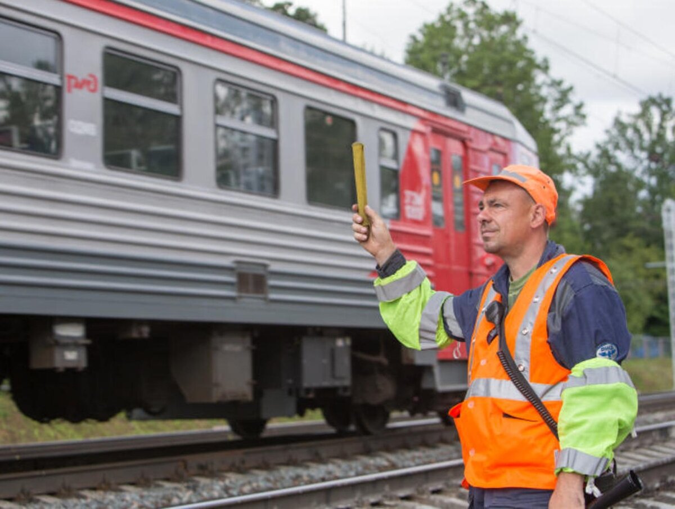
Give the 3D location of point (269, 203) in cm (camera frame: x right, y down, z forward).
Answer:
(-55, -41, 854)

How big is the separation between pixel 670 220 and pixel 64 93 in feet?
71.4

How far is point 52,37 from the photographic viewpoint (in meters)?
6.88

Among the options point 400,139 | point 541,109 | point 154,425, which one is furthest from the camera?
point 541,109

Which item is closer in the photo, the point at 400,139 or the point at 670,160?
the point at 400,139

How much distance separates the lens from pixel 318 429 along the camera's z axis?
1266cm

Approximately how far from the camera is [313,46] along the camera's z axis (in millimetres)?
9219

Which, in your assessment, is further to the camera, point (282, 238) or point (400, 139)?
point (400, 139)

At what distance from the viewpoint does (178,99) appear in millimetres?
7844

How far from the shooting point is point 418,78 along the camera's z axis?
1084 cm

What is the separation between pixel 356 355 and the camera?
10180 mm

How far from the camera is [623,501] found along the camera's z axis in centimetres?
643

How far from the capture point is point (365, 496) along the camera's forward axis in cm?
692

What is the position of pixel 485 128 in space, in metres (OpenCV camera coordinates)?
(1.67, -1.43, 11.99)

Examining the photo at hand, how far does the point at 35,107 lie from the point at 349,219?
347cm

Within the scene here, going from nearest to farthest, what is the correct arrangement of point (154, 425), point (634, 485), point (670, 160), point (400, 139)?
point (634, 485) < point (400, 139) < point (154, 425) < point (670, 160)

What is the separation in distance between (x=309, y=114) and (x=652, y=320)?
54721 mm

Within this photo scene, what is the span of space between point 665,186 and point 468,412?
66699 millimetres

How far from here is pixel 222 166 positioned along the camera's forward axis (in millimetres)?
8172

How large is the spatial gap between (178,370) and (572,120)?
1329 inches

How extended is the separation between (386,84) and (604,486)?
7862mm

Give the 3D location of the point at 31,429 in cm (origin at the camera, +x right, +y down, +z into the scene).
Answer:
(-371, 212, 1284)

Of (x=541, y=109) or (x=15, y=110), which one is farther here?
(x=541, y=109)
